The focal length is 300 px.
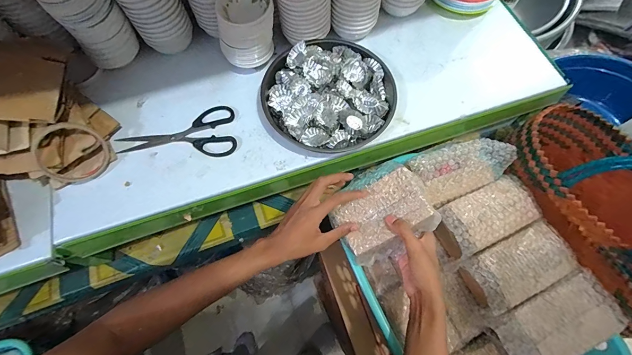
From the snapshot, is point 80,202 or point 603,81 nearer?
point 80,202

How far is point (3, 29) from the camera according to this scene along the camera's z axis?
44.7 cm

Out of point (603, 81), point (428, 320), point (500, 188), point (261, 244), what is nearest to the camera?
point (428, 320)

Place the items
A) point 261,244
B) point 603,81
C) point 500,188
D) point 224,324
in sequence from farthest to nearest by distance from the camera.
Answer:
point 224,324, point 603,81, point 500,188, point 261,244

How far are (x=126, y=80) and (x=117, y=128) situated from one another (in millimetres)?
102

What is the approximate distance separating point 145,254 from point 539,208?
690 mm

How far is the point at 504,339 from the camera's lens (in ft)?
1.378

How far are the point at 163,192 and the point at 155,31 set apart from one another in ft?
0.938

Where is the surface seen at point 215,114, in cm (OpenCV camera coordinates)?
(-17.0, -10.6, 50.2)

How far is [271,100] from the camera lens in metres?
0.490

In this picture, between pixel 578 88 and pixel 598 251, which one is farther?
pixel 578 88

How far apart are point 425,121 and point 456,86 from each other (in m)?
0.099

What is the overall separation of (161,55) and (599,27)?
73.33 inches

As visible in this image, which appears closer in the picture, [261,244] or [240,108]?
[261,244]

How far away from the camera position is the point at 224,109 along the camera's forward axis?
506 millimetres

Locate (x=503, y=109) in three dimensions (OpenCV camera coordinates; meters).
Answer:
(0.325, -0.118, 0.523)

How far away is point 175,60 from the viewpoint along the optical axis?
0.550m

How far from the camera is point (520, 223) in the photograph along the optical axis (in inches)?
18.84

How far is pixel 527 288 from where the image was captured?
444 mm

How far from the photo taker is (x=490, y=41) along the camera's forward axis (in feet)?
1.899

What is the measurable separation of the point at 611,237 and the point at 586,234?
2.6 centimetres

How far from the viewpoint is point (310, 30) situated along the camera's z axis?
1.744ft

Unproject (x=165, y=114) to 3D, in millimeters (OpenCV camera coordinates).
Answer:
(-256, -106, 501)
